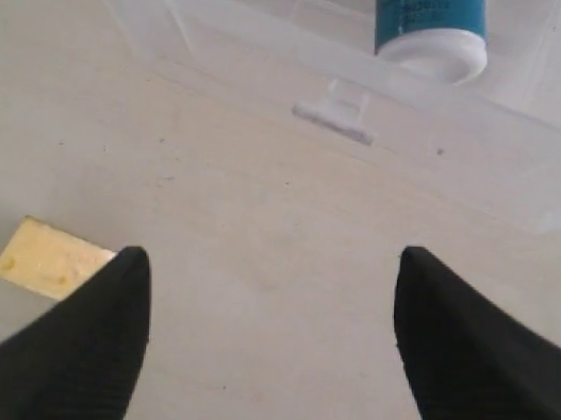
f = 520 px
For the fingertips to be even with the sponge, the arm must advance 14.6 centimeters.
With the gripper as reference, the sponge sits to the left.
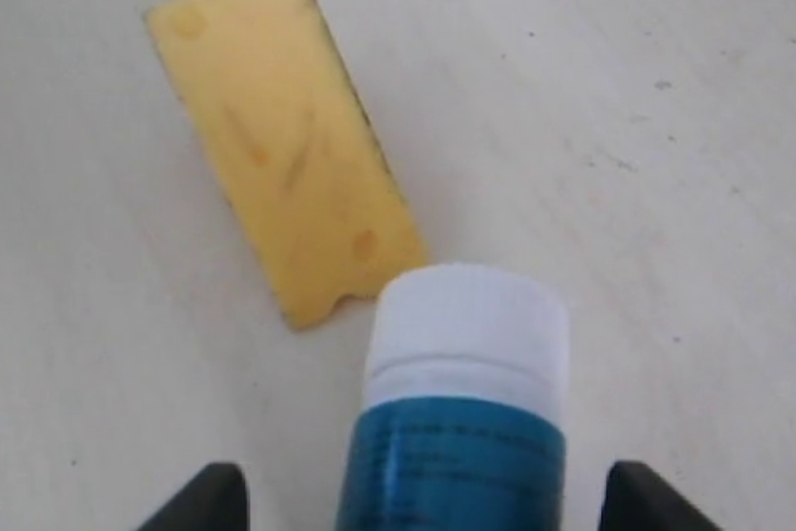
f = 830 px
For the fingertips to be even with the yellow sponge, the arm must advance 7.0 centimeters.
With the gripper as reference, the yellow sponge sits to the left.
